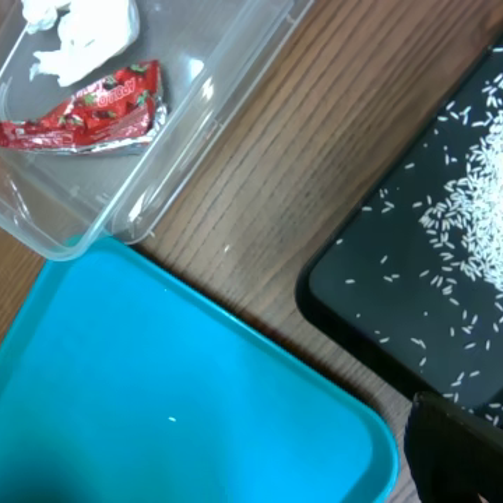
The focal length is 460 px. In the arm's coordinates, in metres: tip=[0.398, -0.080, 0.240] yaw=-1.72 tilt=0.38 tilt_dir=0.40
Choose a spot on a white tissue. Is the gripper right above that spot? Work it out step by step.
White tissue: at (99, 23)
Where the gripper would land: (257, 262)
Error right in the image ~ -0.108 m
Error up in the image ~ 0.166 m
Image right, in the arm's axes = (cos(yaw), sin(yaw)) = (cos(-1.72), sin(-1.72)) = (-0.149, -0.989)
Image up, in the arm's axes = (-sin(yaw), cos(yaw)) = (0.989, -0.149)
Move = error right * image right + error up * image up = -0.108 * (-0.149, -0.989) + 0.166 * (0.989, -0.149) = (0.180, 0.082) m
Goal = tip + move = (0.398, -0.080) + (0.180, 0.082) = (0.578, 0.002) m
Distance to move = sqrt(0.180**2 + 0.082**2) = 0.198 m
Lined up (within 0.02 m)? 0.198 >= 0.02, so no
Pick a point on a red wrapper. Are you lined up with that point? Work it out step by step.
Red wrapper: at (109, 119)
Where the gripper would land: (257, 262)
Error right in the image ~ -0.107 m
Error up in the image ~ 0.103 m
Image right, in the arm's axes = (cos(yaw), sin(yaw)) = (cos(-1.72), sin(-1.72)) = (-0.149, -0.989)
Image up, in the arm's axes = (-sin(yaw), cos(yaw)) = (0.989, -0.149)
Move = error right * image right + error up * image up = -0.107 * (-0.149, -0.989) + 0.103 * (0.989, -0.149) = (0.118, 0.090) m
Goal = tip + move = (0.398, -0.080) + (0.118, 0.090) = (0.516, 0.010) m
Distance to move = sqrt(0.118**2 + 0.090**2) = 0.148 m
Lined up (within 0.02 m)? 0.148 >= 0.02, so no
